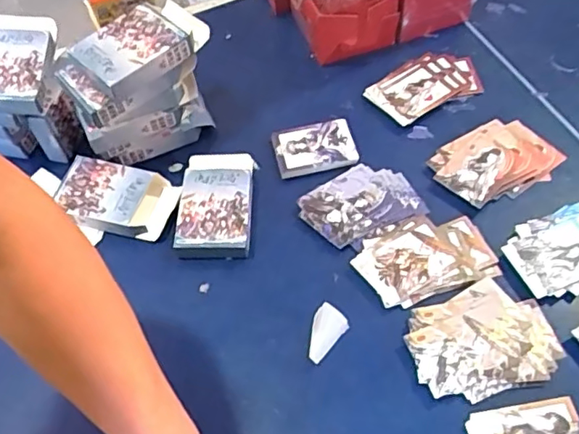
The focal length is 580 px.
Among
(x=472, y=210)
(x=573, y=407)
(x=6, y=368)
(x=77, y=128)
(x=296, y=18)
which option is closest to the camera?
(x=573, y=407)

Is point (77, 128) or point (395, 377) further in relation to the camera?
point (77, 128)

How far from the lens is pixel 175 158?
70.7 cm

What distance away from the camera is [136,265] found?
618 mm

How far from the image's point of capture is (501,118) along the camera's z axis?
70.7 centimetres

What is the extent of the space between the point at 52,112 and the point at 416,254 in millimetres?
434

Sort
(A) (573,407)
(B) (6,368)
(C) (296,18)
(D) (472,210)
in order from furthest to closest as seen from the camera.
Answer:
(C) (296,18)
(D) (472,210)
(B) (6,368)
(A) (573,407)

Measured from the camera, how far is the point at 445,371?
0.527 meters

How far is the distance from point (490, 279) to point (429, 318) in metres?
0.082

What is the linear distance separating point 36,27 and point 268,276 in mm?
397

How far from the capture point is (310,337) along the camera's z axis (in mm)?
553

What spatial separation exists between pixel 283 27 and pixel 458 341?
19.86 inches

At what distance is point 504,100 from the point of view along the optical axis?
0.722m

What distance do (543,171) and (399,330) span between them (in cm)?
26.3

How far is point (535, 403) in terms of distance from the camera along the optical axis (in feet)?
1.666

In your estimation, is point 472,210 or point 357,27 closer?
point 472,210

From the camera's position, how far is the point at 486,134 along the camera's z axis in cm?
68.2

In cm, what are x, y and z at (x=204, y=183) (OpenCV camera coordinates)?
(-9.5, -3.8, 64.4)

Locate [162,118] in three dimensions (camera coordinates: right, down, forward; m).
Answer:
(-0.142, -0.110, 0.645)

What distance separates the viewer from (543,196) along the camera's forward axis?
64.1cm

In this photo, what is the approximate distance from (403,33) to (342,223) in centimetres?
31.9

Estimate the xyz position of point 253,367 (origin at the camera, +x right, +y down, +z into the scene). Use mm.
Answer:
(-34, 143, 546)

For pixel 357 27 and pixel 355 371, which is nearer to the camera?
pixel 355 371
